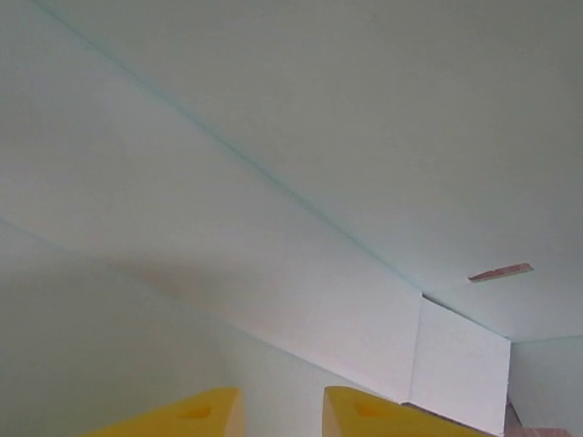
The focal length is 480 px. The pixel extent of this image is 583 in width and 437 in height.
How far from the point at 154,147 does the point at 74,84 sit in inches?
0.88

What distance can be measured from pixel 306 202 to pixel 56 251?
2.72 inches

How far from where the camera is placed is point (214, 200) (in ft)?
0.407

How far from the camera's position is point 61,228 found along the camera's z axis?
3.89 inches

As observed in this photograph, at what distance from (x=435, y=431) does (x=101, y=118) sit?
0.094m

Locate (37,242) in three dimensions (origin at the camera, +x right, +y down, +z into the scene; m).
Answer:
(-0.052, 0.005, 0.095)

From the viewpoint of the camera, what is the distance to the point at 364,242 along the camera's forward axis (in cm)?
15.2

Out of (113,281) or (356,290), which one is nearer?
(113,281)

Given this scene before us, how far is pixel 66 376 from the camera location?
89 millimetres

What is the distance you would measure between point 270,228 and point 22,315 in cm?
6.7

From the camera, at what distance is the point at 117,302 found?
0.101 metres

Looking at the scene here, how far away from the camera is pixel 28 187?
97 millimetres

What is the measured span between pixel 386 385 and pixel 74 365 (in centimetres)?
9.6

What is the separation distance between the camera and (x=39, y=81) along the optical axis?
4.07 inches

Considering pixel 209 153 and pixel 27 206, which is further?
pixel 209 153

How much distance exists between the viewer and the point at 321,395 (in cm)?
13.0

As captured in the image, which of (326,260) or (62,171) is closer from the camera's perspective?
(62,171)

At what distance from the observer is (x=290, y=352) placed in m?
0.128

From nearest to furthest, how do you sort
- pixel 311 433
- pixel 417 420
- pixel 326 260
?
pixel 417 420 < pixel 311 433 < pixel 326 260

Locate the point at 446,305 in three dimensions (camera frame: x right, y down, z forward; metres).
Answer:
(0.058, 0.033, 0.181)

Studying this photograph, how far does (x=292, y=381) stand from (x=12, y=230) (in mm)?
76

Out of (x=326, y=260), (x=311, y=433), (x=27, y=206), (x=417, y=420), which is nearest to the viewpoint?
(x=417, y=420)

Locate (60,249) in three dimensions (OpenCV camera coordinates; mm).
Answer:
(-48, 6, 97)
